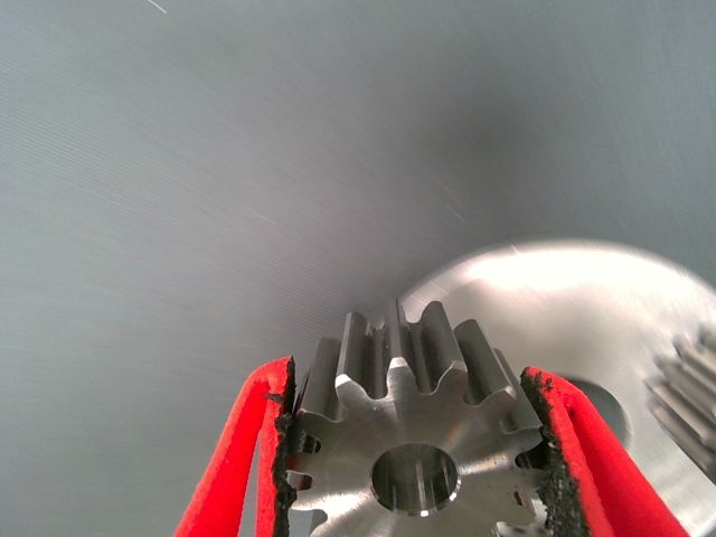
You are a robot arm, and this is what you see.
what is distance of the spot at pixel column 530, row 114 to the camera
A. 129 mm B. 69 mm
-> A
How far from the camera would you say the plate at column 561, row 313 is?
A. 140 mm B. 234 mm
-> A
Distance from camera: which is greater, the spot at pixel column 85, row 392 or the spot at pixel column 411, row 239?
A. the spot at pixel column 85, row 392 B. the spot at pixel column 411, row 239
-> A
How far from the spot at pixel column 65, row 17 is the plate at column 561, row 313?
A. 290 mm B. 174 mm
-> B
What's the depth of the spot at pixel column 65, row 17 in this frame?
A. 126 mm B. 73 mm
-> A
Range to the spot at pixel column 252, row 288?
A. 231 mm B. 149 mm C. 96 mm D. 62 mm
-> B
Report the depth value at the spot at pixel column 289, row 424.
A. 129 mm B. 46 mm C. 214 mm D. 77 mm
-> D
